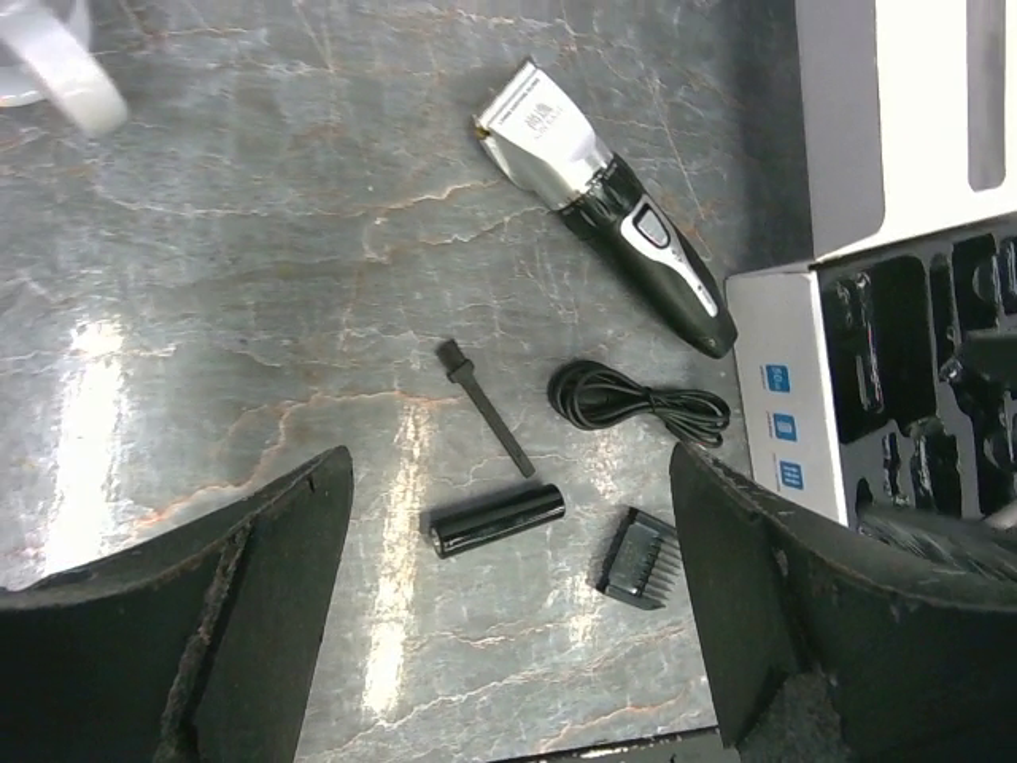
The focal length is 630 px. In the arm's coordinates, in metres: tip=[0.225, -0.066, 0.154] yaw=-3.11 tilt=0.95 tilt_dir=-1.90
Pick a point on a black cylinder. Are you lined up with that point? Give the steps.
Black cylinder: pixel (456, 533)
Where the gripper would land if it went straight down: (371, 422)
Gap right in the picture ≈ 0.037 m
Gap up in the picture ≈ -0.052 m
Picture right, in the arm's axes = (cos(yaw), sin(yaw)) = (cos(-3.11), sin(-3.11)) = (-1.000, -0.032)
Picture up, in the arm's axes = (-sin(yaw), cos(yaw)) = (0.032, -1.000)
Move = gap right · picture right + gap up · picture up = 0.037 · (-1.000, -0.032) + (-0.052) · (0.032, -1.000) = (-0.039, 0.051) m
Goal = tip + move = (0.225, -0.066) + (-0.039, 0.051) = (0.186, -0.015) m
Distance to move = √((-0.039)² + 0.051²) = 0.064 m
Lined up (within 0.02 m)? 0.064 ≥ 0.02, so no
